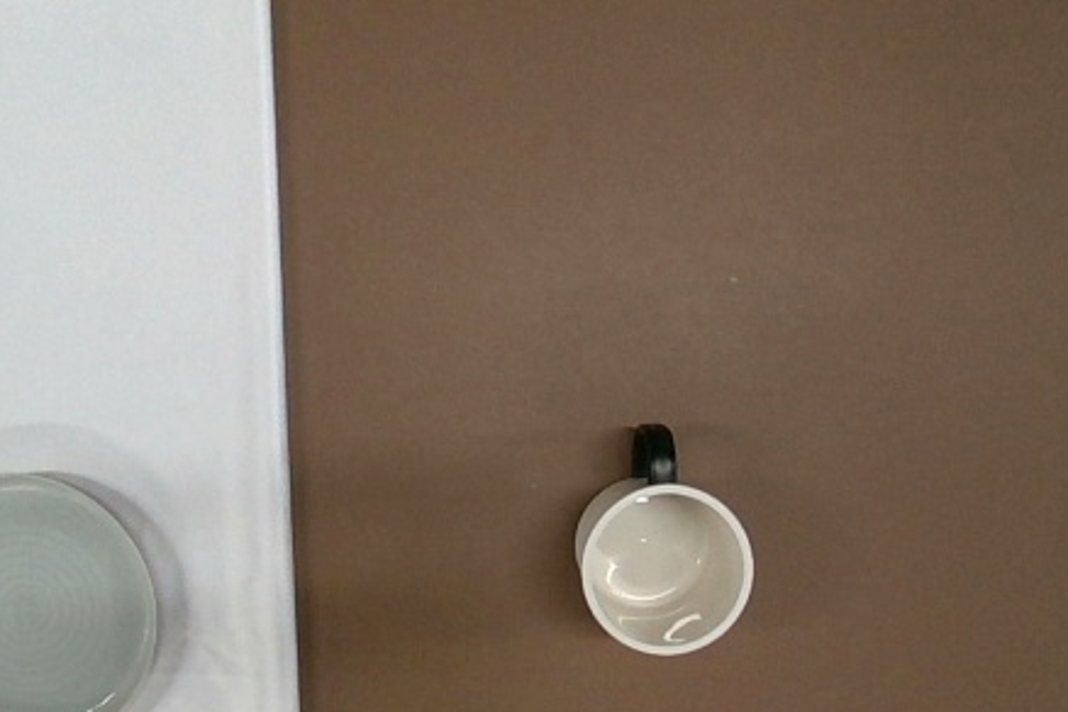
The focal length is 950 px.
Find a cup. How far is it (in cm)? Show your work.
Location: (664, 554)
Endpoints: (605, 490), (719, 636)
Span in pixels = sqrt((719 - 605)**2 + (636 - 490)**2) = 185 px
Real span ~ 10.8 cm
Depth = focal length * real span / span in pixels = 950 * 10.8 / 185 = 55.5 cm
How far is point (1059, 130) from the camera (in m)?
0.57
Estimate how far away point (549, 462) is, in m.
0.60
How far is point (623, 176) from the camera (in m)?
0.58
